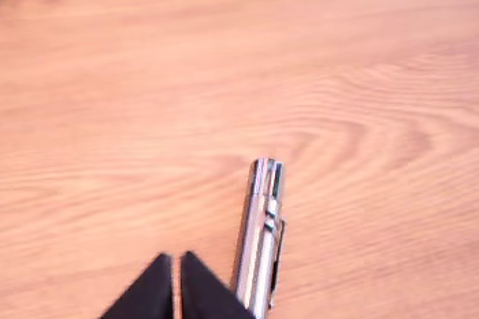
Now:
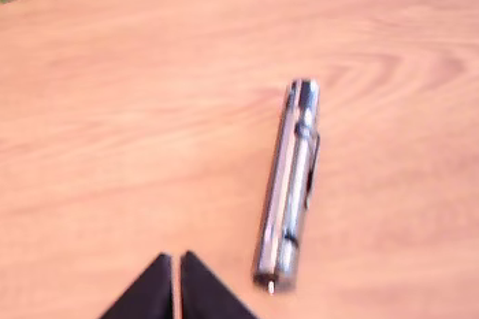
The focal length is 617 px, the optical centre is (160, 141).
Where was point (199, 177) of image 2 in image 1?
hidden
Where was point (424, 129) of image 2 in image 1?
[389, 216]
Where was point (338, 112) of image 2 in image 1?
[303, 191]
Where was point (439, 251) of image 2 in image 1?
out of view
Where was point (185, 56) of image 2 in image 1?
[146, 113]
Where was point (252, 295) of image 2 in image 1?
out of view
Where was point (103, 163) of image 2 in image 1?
[59, 242]
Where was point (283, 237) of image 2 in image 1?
out of view
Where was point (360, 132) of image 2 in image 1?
[325, 216]
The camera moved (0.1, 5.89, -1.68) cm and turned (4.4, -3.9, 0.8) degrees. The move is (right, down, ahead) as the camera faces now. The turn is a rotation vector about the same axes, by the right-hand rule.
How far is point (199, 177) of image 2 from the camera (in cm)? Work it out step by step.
Match in image 1: hidden, so can't triangulate
Estimated depth: about 28.6 cm
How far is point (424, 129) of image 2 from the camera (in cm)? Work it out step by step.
Match in image 1: (389, 216)
Lens distortion: small
With the camera's turn undone = (389, 216) rotated by (-4.4, 3.9, -0.8) degrees = (443, 264)
Parallax in y = 264 - 129 = 135 px
Pixels from centre = 264 - 141 = 123 px
Depth = (focal length * move down - pixels from centre * move ahead) / parallax = (617 * 5.89 - 123 * (-1.68)) / 135 = (3634.13 - (-206.64)) / 135 = 3840.77 / 135 = 28.5 cm
